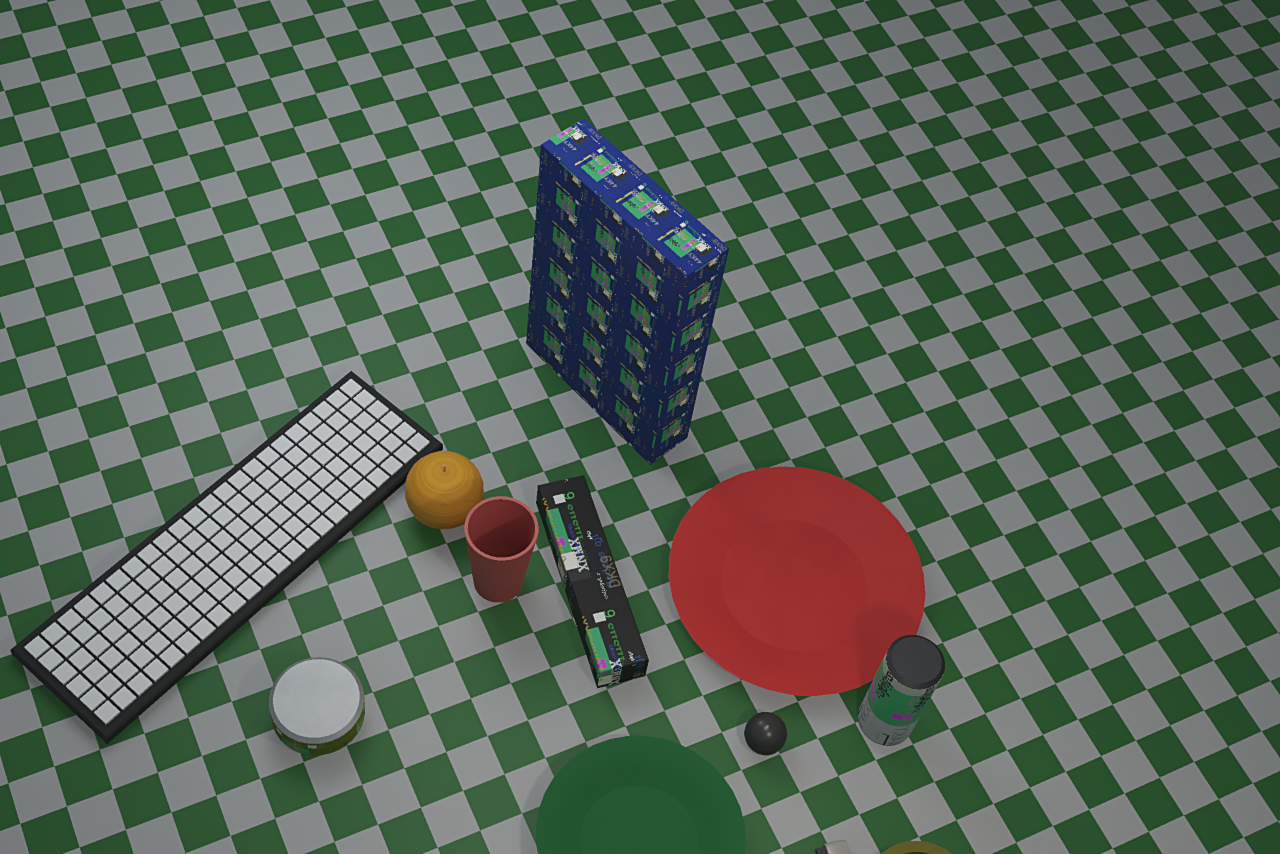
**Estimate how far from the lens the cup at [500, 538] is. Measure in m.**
1.7

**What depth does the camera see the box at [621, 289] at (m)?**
1.7

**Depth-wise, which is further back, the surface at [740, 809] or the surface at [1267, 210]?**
surface at [1267, 210]

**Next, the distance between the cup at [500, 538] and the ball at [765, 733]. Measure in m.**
0.3

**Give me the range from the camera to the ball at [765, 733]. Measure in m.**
1.6

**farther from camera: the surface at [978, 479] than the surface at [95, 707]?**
Yes

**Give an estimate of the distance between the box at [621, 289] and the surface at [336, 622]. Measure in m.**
0.4

